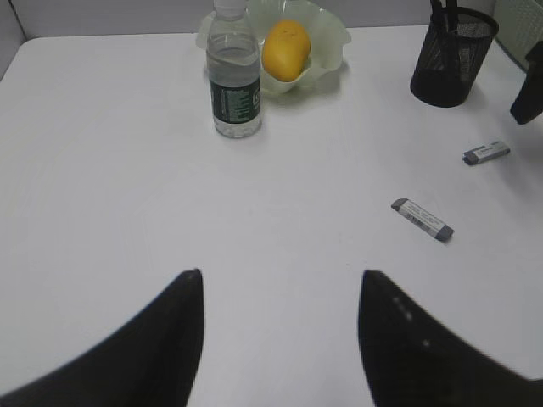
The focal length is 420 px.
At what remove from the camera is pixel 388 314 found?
9.3 cm

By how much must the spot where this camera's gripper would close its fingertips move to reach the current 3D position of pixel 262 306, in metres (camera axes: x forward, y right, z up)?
(0.244, -0.010, -0.071)

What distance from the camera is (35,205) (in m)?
0.44

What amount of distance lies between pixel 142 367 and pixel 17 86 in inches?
24.84

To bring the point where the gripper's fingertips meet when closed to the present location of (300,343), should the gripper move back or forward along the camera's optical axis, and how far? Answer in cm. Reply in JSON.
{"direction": "forward", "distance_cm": 22.3}

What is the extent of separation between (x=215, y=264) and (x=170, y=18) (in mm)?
455

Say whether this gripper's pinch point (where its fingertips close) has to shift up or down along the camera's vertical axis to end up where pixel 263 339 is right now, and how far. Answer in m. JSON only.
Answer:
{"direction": "down", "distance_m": 0.092}

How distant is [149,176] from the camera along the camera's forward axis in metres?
0.47

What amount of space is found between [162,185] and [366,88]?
12.56 inches

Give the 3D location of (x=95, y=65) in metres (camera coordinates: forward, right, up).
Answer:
(0.621, -0.260, 0.182)

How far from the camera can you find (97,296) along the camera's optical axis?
36.9 cm

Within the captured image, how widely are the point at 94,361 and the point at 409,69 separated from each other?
0.64 metres

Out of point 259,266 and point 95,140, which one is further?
point 95,140

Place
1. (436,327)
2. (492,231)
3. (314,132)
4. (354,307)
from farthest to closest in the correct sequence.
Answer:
1. (314,132)
2. (492,231)
3. (354,307)
4. (436,327)

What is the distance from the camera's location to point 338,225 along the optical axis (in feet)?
1.40

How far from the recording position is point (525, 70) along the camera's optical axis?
0.62 m

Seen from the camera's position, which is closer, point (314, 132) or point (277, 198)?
point (277, 198)

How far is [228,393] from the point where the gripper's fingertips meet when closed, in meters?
0.23

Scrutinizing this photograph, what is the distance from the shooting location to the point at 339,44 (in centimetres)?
58.8

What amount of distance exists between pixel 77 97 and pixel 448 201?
0.49 meters

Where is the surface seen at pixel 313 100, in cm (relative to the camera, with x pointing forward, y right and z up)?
(57.3, 5.7, 12.2)

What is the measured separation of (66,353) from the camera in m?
0.34

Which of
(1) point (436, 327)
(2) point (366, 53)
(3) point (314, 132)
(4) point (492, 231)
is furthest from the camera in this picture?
(2) point (366, 53)

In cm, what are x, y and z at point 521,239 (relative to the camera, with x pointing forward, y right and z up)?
(42.1, 24.9, -5.0)

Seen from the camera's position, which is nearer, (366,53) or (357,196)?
(357,196)

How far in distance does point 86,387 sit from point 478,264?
0.40 m

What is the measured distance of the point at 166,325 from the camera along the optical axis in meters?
0.09
